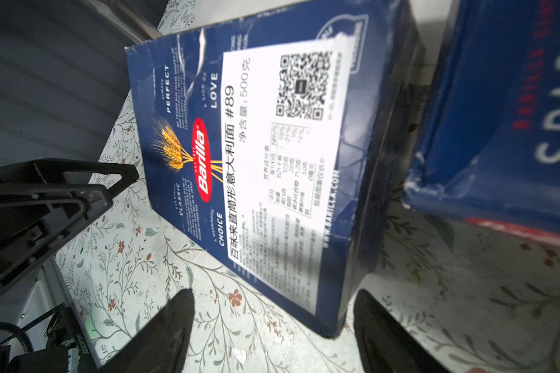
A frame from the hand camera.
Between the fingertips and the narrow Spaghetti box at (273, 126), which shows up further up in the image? the narrow Spaghetti box at (273, 126)
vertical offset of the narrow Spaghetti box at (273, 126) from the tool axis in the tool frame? up: 6.6 centimetres
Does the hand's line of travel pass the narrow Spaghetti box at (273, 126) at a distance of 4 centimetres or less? no
